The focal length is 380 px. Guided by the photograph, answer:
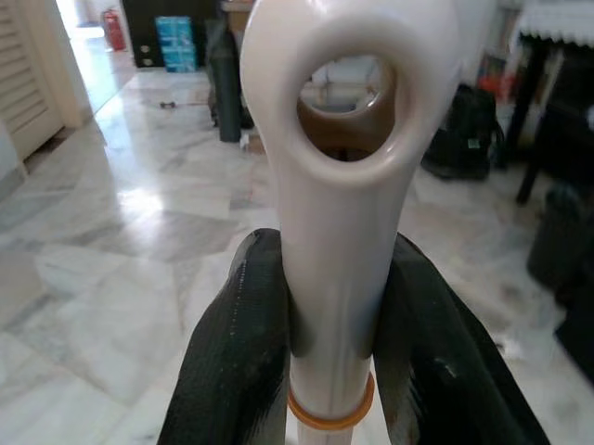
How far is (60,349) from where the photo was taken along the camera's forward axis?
3.157ft

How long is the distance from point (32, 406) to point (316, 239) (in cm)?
108.0

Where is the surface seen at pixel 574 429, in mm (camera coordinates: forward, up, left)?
(815, -448, -579)

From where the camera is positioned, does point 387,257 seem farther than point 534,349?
No

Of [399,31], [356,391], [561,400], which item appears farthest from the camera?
[561,400]

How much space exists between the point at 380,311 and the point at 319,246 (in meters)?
0.026

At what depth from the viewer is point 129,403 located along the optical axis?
85.6 cm

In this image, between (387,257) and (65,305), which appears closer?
(387,257)

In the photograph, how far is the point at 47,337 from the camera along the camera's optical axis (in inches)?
39.13

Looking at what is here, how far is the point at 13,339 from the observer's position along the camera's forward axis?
98.9 cm

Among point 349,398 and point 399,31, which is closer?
point 399,31

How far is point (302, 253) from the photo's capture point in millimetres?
66

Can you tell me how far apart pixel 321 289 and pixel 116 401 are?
0.984 meters

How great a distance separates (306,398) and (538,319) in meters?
1.196

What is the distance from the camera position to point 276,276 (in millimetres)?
70

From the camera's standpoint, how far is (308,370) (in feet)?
0.276

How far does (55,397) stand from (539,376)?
113.8 centimetres

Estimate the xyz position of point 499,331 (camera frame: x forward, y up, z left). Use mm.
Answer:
(1021, -300, -532)

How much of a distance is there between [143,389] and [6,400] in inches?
12.00

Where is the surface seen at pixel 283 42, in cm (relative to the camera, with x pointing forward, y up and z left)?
(7.1, 3.3, 0.4)

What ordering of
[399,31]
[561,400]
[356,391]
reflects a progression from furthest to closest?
1. [561,400]
2. [356,391]
3. [399,31]

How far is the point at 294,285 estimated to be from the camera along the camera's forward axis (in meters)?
0.071

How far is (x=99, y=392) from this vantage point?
87.6 cm
